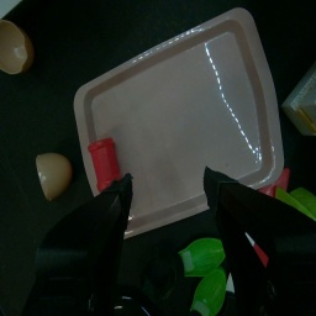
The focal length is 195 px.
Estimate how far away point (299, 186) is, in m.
0.214
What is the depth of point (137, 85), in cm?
23.0
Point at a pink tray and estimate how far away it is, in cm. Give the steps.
Pixel: (185, 105)
Opposite edges: (84, 165), (273, 87)
Size in pixels = √((273 − 84)² + (165 − 87)²) = 204 px
Physical size ≈ 22.2 cm
Distance = focal length × physical size / size in pixels = 195 × 22.2 / 204 = 21.2 cm
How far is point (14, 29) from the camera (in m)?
0.226
